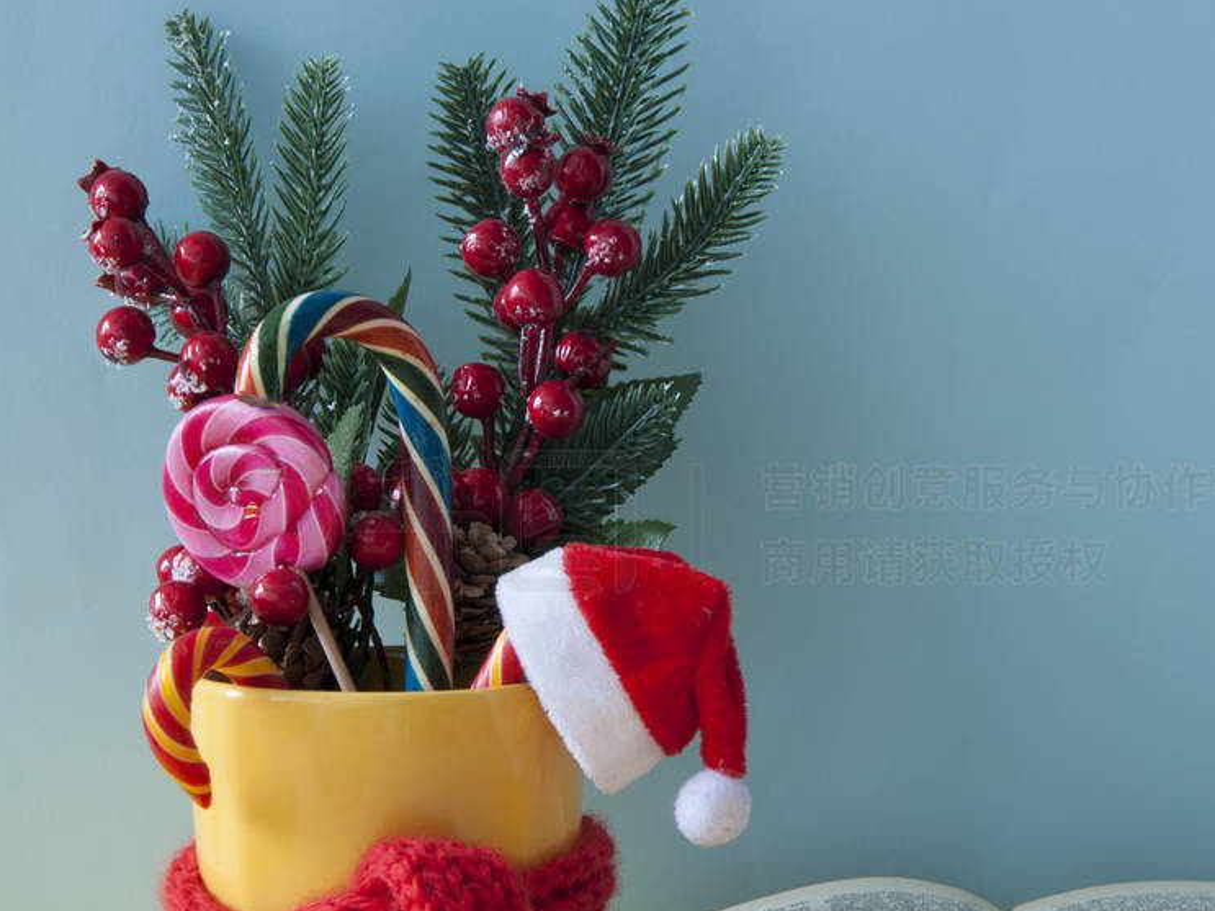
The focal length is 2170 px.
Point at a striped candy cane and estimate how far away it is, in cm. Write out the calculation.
Location: (416, 448)
Endpoints: (322, 291), (450, 682)
Apparent size = √((450 − 322)² + (682 − 291)²) = 411 px
Real size ≈ 11.0 cm
Distance = focal length × real size / apparent size = 2170 × 11.0 / 411 = 58.1 cm
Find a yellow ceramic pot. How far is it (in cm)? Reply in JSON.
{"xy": [354, 803], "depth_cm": 56.2}
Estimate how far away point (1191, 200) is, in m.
0.710
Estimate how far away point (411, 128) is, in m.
0.696
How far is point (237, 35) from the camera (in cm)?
68.9
